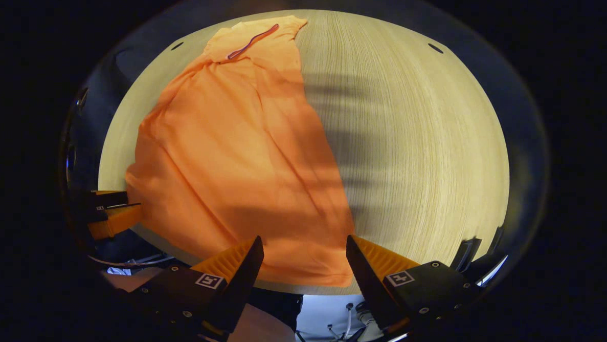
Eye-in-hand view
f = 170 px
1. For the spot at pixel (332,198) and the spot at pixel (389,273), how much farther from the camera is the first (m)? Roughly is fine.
0.09
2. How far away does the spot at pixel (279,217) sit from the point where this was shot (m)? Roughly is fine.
0.16
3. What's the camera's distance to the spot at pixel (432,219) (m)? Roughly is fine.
0.15
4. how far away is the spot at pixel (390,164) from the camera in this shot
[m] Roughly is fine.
0.16
